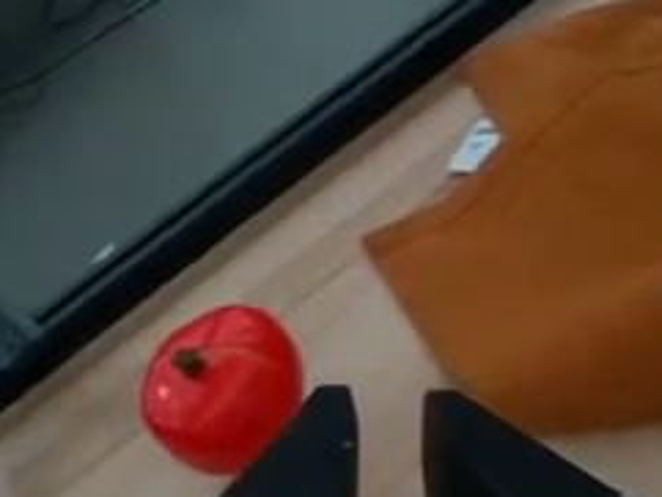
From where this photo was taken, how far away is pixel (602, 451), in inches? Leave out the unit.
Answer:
11.1
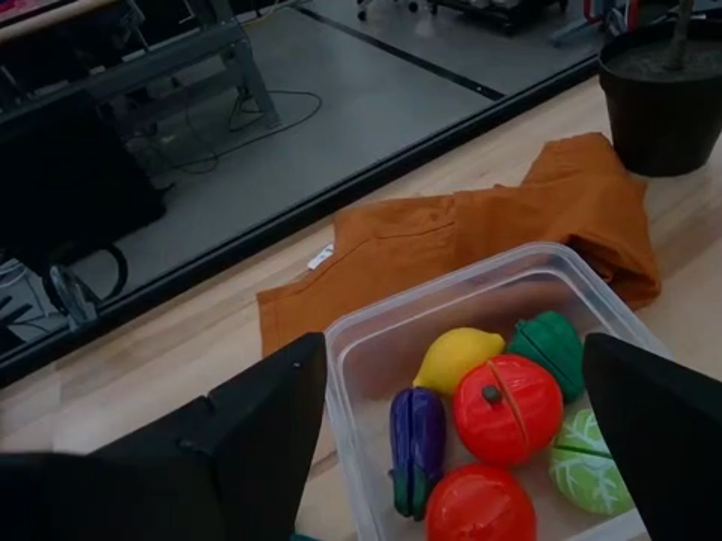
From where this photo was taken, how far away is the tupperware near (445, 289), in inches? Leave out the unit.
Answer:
11.8
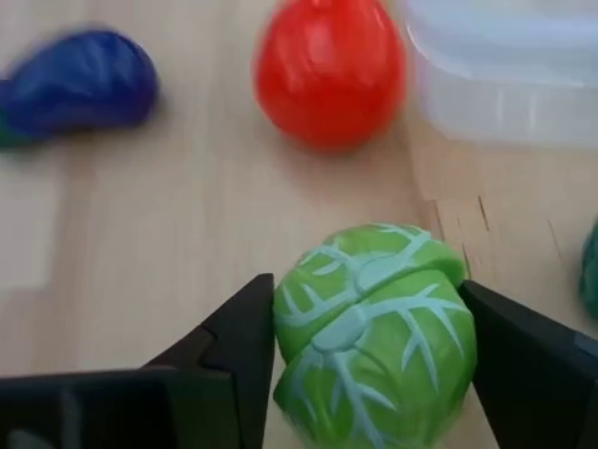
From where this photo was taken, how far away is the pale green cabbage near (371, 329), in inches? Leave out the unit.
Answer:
3.1
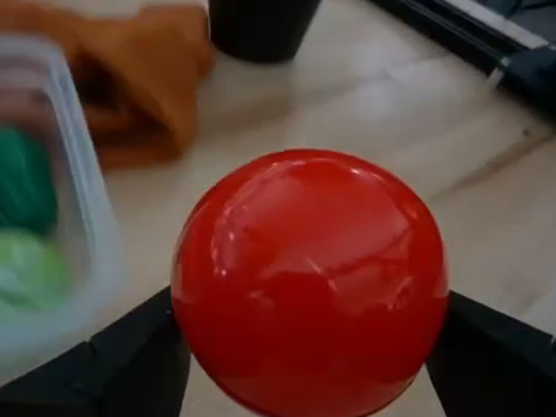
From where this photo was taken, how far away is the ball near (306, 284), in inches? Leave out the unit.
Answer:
2.7
